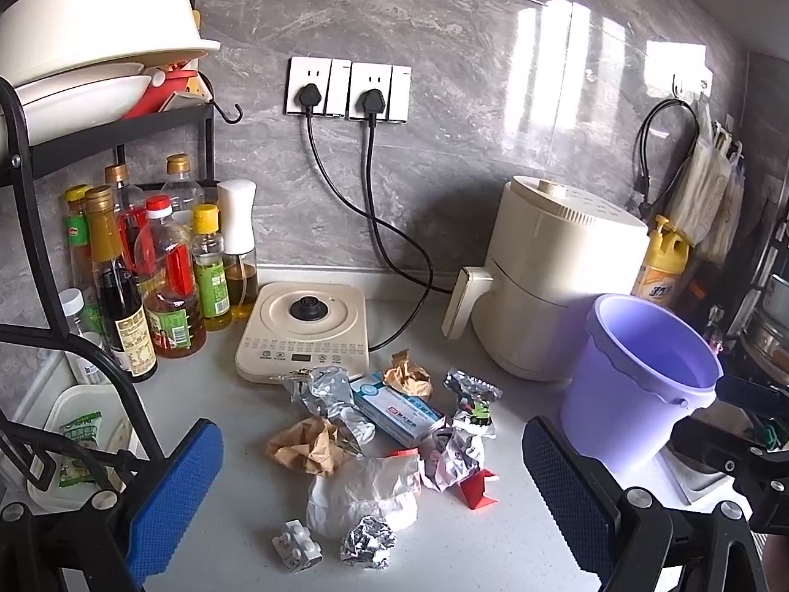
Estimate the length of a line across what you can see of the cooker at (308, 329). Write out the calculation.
True span ≈ 17.6 cm
Opposite edges: (241, 335), (366, 325)
Span in pixels = √((366 − 241)² + (335 − 325)²) = 125 px
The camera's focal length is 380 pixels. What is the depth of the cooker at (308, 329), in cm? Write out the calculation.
Distance from the camera = focal length × true span / span in pixels = 380 × 17.6 / 125 = 53.5 cm
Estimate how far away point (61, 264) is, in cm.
36.4
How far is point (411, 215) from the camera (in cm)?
59.9
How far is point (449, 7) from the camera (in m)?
0.410
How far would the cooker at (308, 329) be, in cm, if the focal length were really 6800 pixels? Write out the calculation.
Distance from the camera = focal length × true span / span in pixels = 6800 × 17.6 / 125 = 957.4 cm
